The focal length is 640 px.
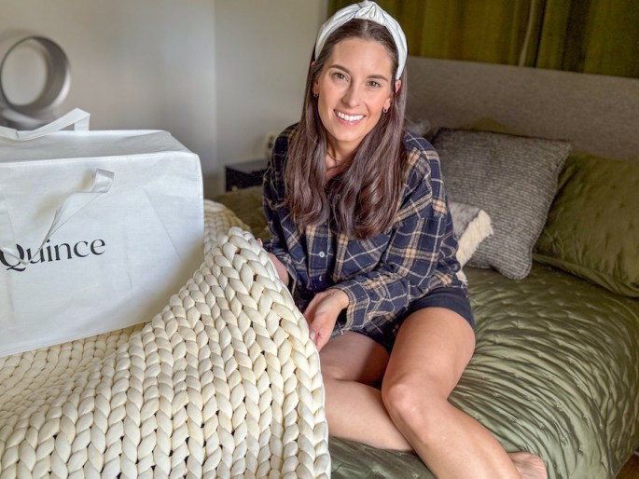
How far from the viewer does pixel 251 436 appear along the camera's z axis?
908 mm

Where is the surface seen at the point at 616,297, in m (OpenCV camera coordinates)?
(0.81, 0.16, 1.72)

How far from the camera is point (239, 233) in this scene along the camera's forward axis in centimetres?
114

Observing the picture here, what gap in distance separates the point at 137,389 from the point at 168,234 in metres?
0.38

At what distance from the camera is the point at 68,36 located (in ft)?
10.1

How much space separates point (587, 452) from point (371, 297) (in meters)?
0.56

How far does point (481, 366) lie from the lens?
54.7 inches

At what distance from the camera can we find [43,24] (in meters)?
3.00

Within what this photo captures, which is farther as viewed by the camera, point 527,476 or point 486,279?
point 486,279

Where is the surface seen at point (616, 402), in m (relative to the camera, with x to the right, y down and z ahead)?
(0.69, 0.38, 1.48)

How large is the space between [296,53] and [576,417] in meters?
2.32

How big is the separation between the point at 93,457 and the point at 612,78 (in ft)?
6.25

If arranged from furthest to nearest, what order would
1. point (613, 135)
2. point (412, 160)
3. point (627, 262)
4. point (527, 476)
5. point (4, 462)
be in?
point (613, 135), point (627, 262), point (412, 160), point (527, 476), point (4, 462)

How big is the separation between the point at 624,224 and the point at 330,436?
1.09m

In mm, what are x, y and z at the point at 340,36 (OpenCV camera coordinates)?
(42, -394, 1246)

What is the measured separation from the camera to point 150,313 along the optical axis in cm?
126

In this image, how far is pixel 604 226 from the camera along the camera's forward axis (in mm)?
1742

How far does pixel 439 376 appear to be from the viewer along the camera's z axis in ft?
3.84

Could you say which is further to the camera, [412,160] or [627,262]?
[627,262]

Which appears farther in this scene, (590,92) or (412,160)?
(590,92)

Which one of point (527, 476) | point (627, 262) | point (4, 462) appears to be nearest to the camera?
point (4, 462)

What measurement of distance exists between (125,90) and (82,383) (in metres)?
2.65

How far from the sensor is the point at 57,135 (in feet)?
4.03
